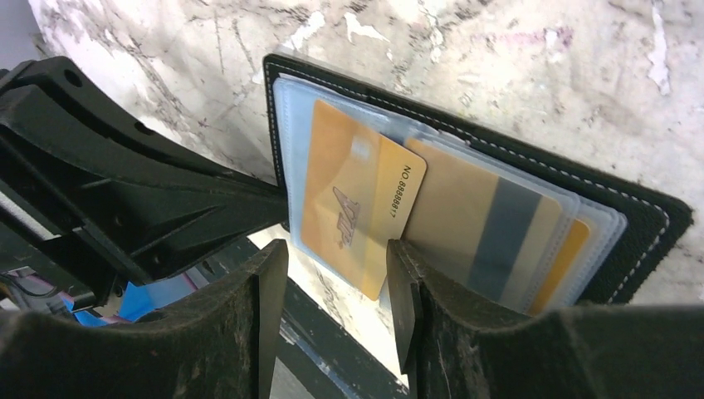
Input: Align with the tan credit card seen at x=365, y=172: left or right?
Output: right
Input: how much further does the gripper need to advance to be level with the tan credit card seen at x=365, y=172
No need to be exact.
Output: 2 cm
Input: How far do the arm's fingertips sit from the card holder seen at x=656, y=214? No need to be exact.
Output: 10 cm
